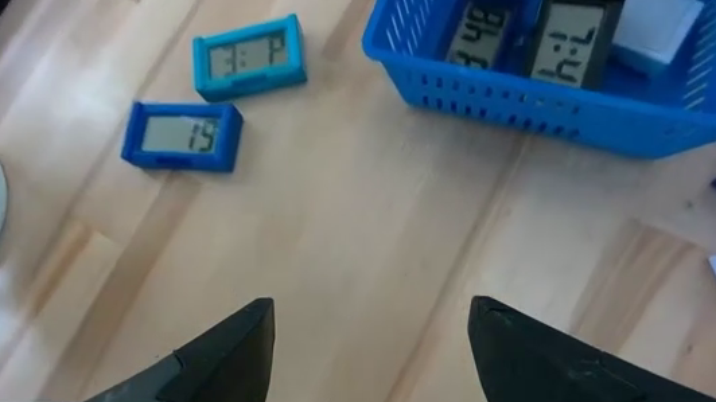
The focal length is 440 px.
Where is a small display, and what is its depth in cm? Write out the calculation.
Location: (479, 38)
Edge pixels: (458, 29), (502, 43)
Size in the image = √((502 - 458)² + (43 - 29)²) = 46 px
True size ≈ 2.3 cm
Distance = focal length × true size / size in the image = 440 × 2.3 / 46 = 22.0 cm
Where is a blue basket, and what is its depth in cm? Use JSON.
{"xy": [646, 118], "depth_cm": 16.1}
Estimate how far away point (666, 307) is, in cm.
19.1
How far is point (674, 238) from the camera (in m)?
0.20
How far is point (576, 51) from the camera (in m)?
0.20
